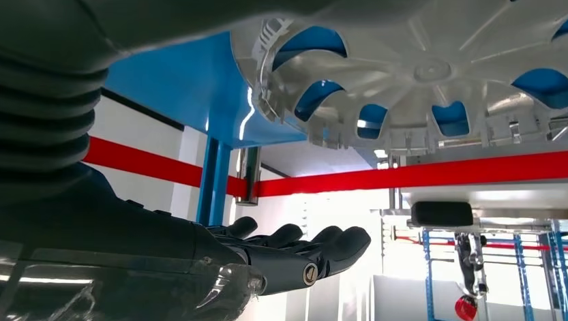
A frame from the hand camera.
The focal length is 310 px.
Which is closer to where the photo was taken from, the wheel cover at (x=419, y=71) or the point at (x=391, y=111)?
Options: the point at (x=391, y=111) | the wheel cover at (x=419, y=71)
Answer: the wheel cover at (x=419, y=71)
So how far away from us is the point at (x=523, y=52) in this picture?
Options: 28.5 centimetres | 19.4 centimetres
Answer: 28.5 centimetres
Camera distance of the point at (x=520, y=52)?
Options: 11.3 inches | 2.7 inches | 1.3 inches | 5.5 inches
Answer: 11.3 inches
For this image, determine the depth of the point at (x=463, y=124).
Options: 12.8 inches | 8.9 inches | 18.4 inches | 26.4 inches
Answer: 18.4 inches
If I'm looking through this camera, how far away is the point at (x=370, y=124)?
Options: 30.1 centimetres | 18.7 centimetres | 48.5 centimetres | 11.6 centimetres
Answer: 48.5 centimetres
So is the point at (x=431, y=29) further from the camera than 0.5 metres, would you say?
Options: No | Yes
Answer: No
